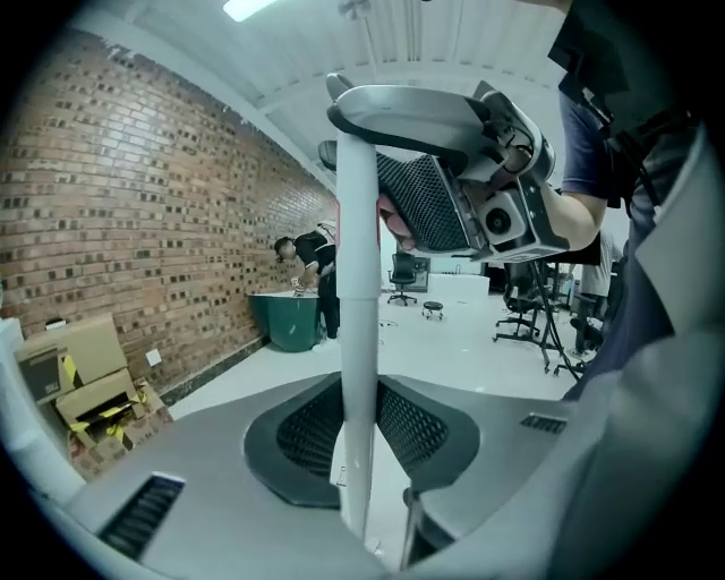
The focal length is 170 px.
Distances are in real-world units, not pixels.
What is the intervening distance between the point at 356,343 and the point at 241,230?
1739mm

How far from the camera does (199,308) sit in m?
1.010

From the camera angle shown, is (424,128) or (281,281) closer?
(424,128)

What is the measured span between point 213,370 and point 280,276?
123.7 centimetres

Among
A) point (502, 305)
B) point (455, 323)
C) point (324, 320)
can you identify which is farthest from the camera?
point (502, 305)

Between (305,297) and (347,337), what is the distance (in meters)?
1.482

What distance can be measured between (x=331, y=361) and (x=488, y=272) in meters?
5.358

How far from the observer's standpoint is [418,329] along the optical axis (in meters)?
2.195

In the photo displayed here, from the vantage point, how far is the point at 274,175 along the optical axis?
1703 mm

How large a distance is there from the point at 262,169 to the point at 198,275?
4.194 feet

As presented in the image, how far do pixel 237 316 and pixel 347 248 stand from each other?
66.84 inches

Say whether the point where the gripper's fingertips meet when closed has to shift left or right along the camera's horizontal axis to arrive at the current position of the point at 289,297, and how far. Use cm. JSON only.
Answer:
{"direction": "left", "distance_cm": 53.0}

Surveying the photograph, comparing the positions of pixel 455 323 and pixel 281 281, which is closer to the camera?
pixel 281 281

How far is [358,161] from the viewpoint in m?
0.077

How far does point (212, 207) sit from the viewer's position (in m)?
1.052

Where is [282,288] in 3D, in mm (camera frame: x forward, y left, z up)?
(2035, 898, -79)

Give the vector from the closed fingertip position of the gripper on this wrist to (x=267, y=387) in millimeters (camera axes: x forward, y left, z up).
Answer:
(959, 652, -735)

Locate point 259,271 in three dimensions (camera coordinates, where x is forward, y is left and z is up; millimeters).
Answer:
(1651, 989, 111)

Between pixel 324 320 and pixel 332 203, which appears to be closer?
pixel 324 320

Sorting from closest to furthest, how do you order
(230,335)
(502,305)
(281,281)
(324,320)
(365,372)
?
1. (365,372)
2. (230,335)
3. (324,320)
4. (281,281)
5. (502,305)

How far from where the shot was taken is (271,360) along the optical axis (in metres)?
1.419

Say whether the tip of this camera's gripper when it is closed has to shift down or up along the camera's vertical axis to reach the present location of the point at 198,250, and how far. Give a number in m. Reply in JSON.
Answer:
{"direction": "up", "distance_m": 0.282}

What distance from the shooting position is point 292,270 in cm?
223.0

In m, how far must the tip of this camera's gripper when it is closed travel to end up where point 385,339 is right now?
1.944

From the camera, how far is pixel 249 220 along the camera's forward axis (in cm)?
145.7

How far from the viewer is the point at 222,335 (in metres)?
1.198

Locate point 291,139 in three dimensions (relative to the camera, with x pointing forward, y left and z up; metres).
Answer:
(2.021, 0.937, 2.118)
